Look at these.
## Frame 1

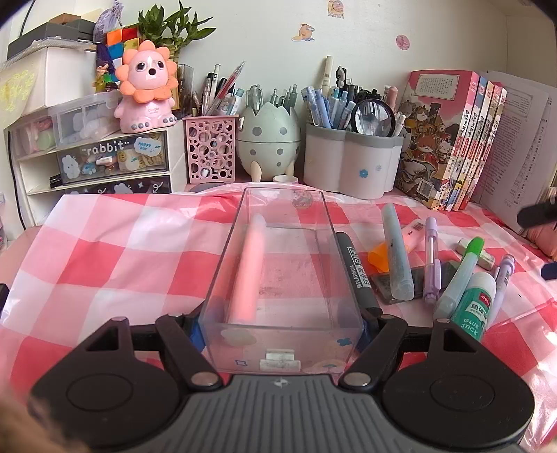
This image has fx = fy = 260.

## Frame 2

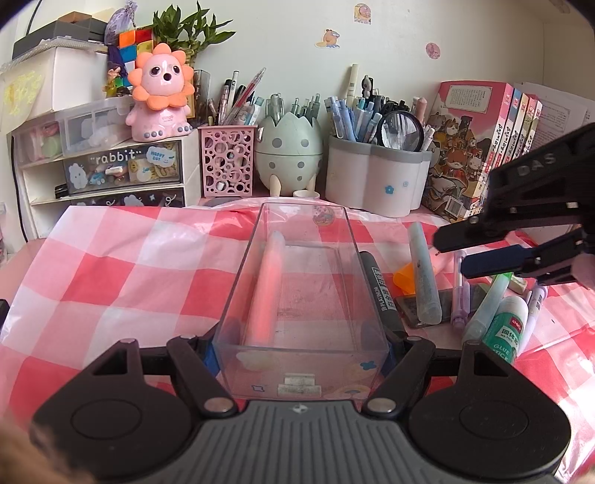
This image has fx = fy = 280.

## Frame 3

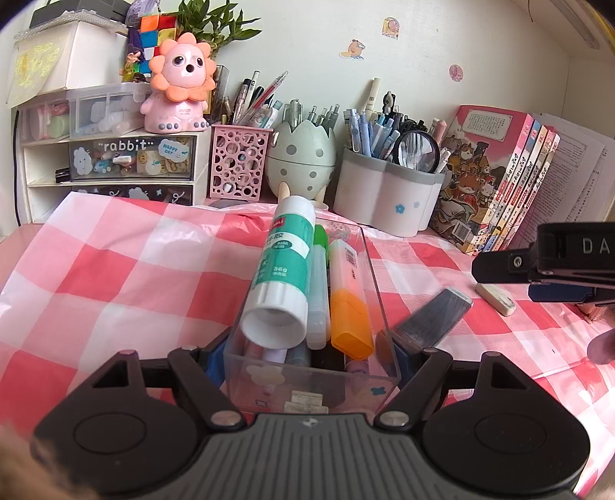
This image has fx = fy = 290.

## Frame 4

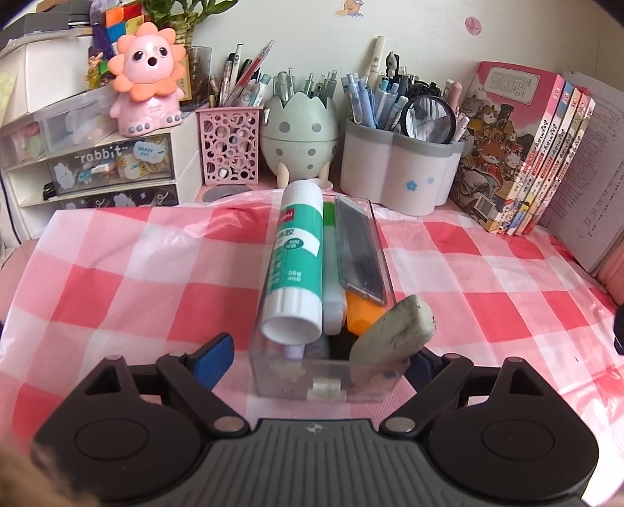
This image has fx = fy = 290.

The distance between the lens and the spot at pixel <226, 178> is 333 mm.
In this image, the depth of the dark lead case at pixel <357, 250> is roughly 182 mm.
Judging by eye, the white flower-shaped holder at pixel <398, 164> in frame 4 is 275 mm from the camera.
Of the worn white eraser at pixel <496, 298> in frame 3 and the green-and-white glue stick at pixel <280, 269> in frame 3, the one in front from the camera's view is the green-and-white glue stick.
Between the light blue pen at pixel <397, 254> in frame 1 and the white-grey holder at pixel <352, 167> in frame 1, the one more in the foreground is the light blue pen.
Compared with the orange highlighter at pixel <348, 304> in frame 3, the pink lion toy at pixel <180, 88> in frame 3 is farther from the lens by 50 mm.
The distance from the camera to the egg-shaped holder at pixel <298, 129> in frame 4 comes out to 277 mm.
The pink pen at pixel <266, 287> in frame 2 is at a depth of 181 mm.
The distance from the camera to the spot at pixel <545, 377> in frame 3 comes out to 167 mm.
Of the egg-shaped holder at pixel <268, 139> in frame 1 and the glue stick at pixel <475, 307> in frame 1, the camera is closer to the glue stick.
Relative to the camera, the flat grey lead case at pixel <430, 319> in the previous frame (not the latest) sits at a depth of 213 mm.
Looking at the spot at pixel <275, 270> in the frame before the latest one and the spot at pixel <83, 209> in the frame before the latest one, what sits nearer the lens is the spot at pixel <275, 270> in the frame before the latest one.
